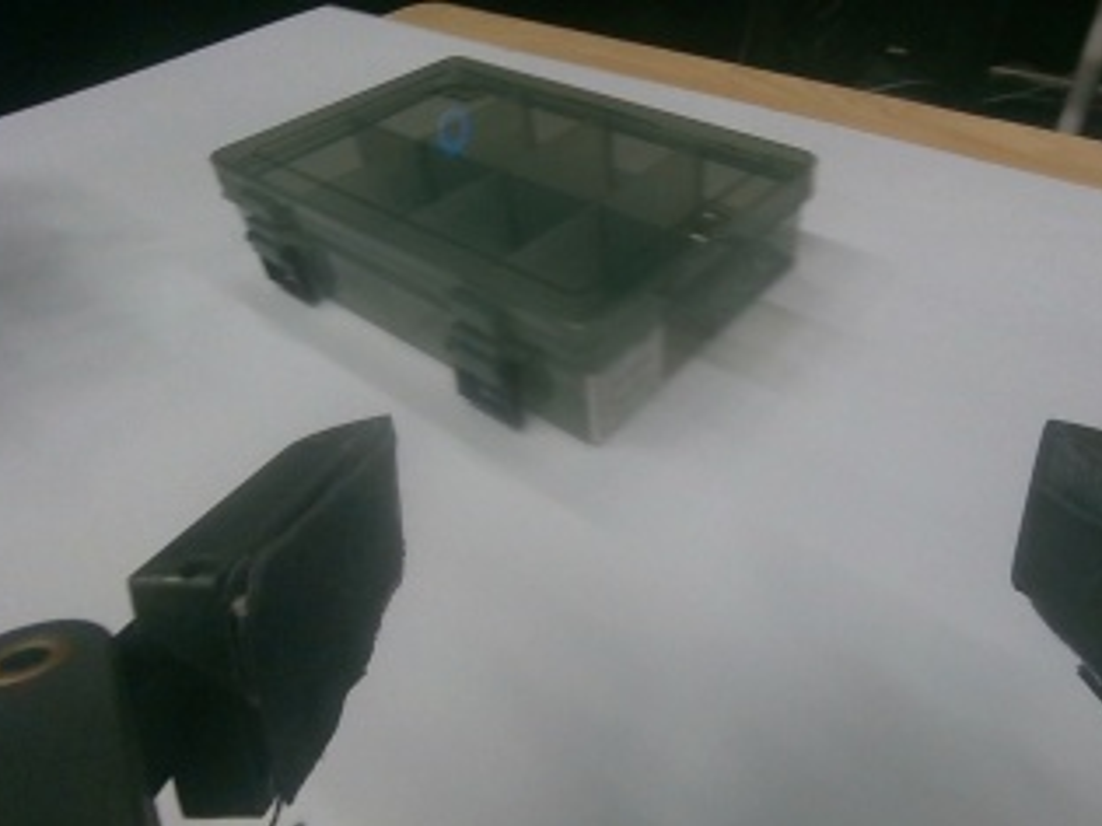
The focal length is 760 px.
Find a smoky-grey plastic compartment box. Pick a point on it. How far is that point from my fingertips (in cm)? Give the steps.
Where the fingertips would meet: at (691, 463), depth ~ 11.2 cm
Smoky-grey plastic compartment box: at (544, 201), depth ~ 28.5 cm
Ahead = object depth - fingertip depth = 28.5 - 11.2 = 17.3 cm
Right of the fingertips ~ -4.2 cm
Down from the fingertips ~ -8.8 cm
Distance = sqrt(ahead**2 + right**2 + down**2) = sqrt(17.3**2 + (-4.2)**2 + (-8.8)**2) = 19.9 cm
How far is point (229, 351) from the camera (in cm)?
28.7
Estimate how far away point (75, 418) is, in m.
0.264
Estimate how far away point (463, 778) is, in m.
0.171
